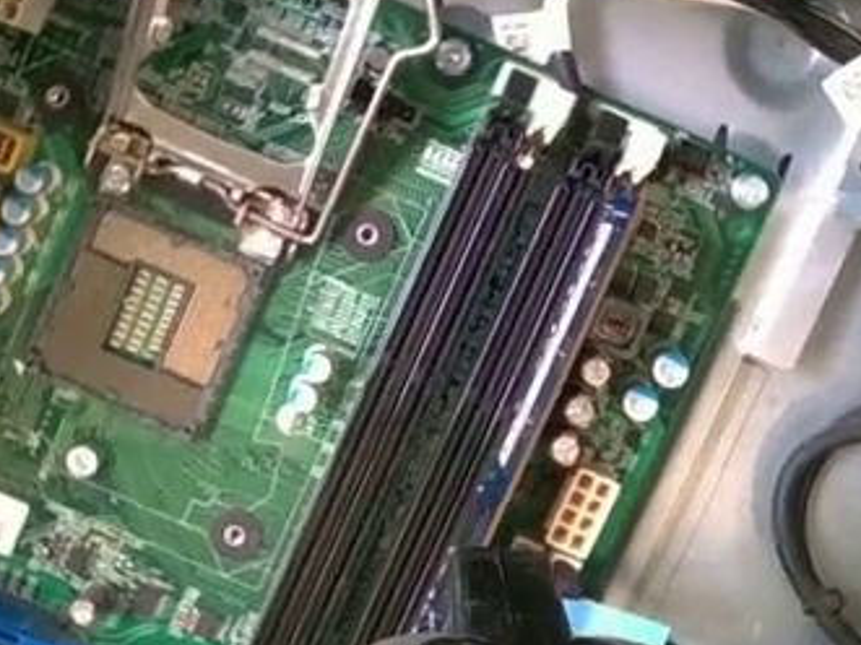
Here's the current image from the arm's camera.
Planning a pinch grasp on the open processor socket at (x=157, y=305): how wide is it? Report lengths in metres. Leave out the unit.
0.040
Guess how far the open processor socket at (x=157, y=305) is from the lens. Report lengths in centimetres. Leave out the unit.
22.9
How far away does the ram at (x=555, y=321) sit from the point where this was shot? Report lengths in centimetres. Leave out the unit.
21.7
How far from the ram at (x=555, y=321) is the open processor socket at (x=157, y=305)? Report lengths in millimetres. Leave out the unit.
88
